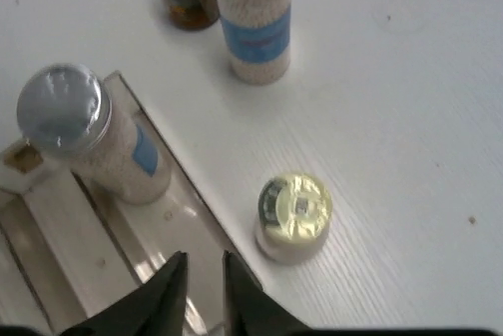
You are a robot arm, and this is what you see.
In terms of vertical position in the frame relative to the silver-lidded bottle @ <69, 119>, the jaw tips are further down.
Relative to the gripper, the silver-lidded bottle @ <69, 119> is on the left.
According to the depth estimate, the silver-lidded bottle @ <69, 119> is 9.2 inches from the camera.
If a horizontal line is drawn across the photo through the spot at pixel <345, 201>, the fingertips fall below it.
